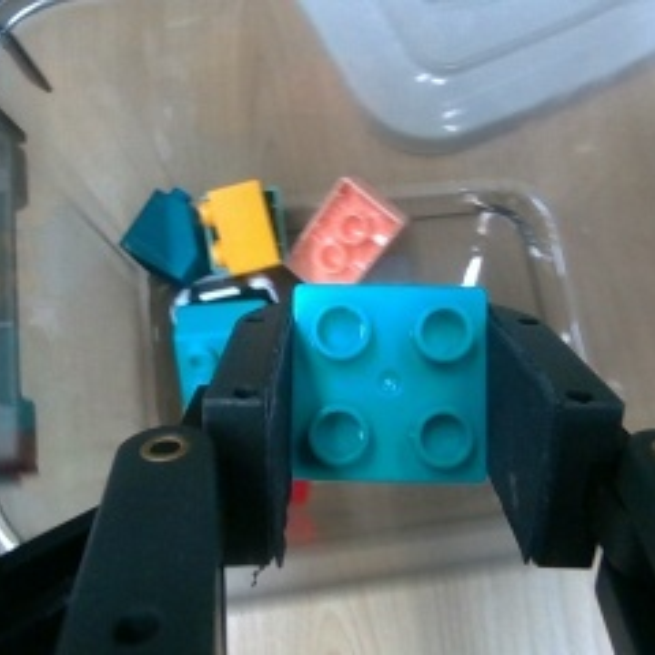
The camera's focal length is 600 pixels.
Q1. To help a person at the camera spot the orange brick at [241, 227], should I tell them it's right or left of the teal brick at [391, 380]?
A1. left

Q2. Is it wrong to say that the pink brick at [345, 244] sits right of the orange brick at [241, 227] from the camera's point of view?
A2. no

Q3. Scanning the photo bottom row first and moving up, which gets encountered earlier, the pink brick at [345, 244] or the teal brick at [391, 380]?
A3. the teal brick

